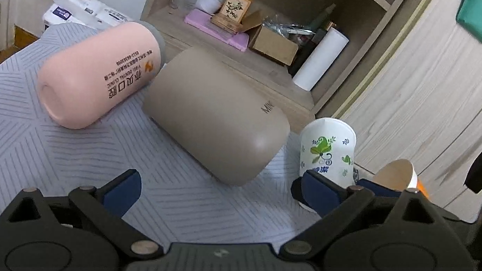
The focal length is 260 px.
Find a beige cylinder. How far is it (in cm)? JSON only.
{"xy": [230, 127], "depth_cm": 18.5}
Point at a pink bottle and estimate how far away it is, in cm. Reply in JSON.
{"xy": [94, 74], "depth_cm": 16.6}
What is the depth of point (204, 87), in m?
0.190
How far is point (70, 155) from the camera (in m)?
0.168
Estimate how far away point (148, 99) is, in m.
0.203
